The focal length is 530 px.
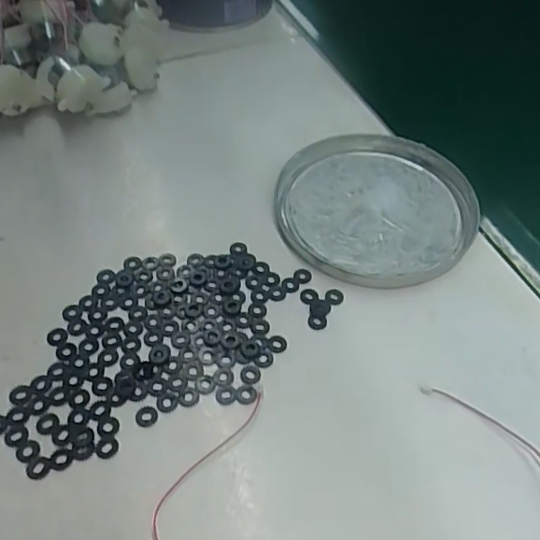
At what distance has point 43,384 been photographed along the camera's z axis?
0.27 metres

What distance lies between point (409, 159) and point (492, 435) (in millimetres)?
207

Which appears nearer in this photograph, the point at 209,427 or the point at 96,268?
the point at 209,427

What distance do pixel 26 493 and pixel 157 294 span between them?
0.389 ft

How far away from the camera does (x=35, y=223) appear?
343 millimetres

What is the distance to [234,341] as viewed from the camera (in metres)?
0.29

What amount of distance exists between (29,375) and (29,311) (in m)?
0.04

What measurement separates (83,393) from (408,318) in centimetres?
18.1

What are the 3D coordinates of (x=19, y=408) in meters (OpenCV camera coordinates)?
(-0.124, 0.069, 0.263)

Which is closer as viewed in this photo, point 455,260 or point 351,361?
point 351,361

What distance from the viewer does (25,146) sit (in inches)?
15.24

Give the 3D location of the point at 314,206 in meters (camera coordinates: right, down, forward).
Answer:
(0.030, -0.043, 0.362)

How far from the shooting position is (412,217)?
1.169 ft

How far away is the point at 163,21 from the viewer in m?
0.46

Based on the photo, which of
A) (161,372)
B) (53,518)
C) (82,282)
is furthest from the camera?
(82,282)

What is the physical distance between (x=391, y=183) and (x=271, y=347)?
0.526ft

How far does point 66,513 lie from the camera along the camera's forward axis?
23.4 centimetres

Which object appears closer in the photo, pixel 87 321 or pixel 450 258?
pixel 87 321

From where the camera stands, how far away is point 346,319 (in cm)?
30.7

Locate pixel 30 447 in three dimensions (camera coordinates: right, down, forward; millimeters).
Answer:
(-113, 84, 252)

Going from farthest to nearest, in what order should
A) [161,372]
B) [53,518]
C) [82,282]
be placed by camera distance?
[82,282] → [161,372] → [53,518]

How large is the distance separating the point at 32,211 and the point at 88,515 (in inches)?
7.98

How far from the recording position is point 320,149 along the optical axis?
390mm
